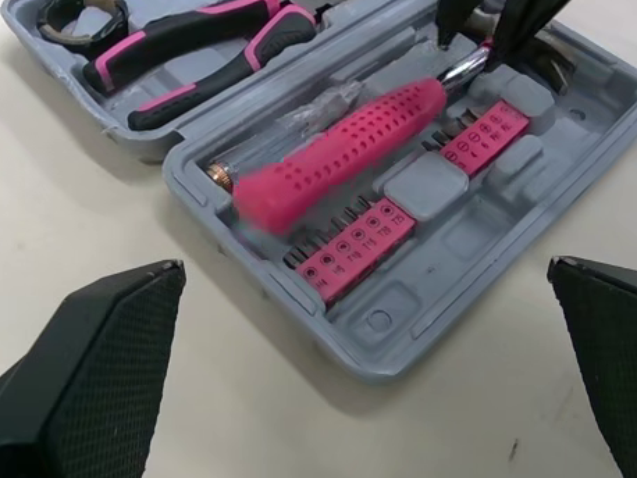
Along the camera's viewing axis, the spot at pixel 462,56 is 9.9 in out.
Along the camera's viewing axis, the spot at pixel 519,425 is 7.0 in out.
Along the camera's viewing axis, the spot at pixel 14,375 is 2.5 in out.
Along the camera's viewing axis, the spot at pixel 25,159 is 9.2 in out.
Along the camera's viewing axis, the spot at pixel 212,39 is 10.3 in out.
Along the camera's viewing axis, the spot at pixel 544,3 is 8.1 in out.
